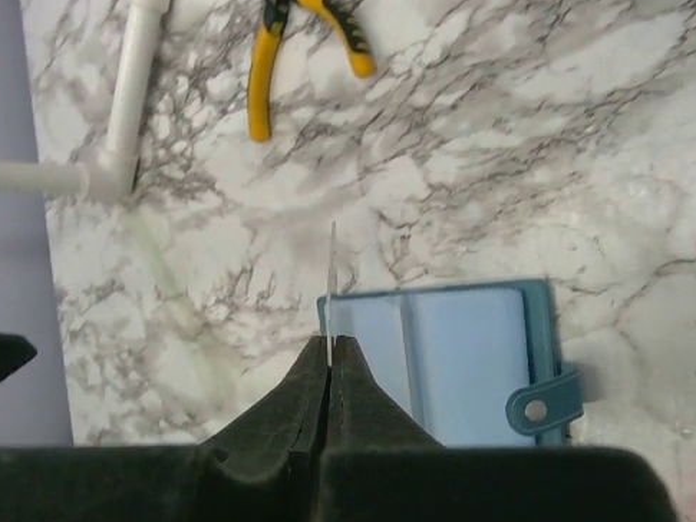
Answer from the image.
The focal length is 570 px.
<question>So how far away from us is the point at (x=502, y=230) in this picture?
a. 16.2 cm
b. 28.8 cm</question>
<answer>b</answer>
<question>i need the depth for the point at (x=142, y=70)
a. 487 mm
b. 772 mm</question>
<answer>a</answer>
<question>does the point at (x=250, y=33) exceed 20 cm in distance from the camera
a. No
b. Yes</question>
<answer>b</answer>
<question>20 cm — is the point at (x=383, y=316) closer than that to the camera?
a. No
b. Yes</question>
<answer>a</answer>
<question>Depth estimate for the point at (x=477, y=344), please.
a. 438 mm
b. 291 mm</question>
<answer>b</answer>
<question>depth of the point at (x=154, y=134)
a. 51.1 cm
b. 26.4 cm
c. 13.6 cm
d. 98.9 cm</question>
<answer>a</answer>
